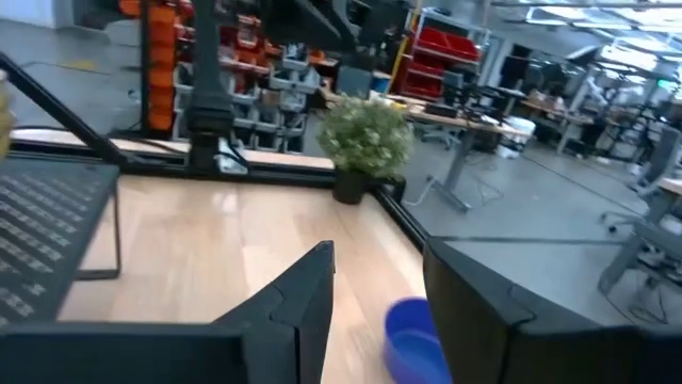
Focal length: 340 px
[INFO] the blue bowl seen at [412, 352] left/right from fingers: right by 7.2 centimetres
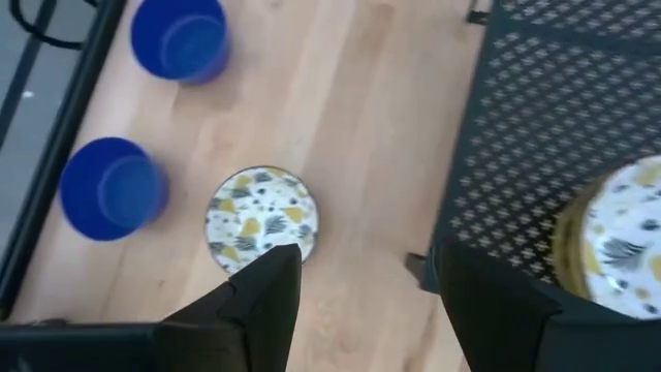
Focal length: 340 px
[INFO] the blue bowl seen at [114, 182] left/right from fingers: left by 28.8 centimetres
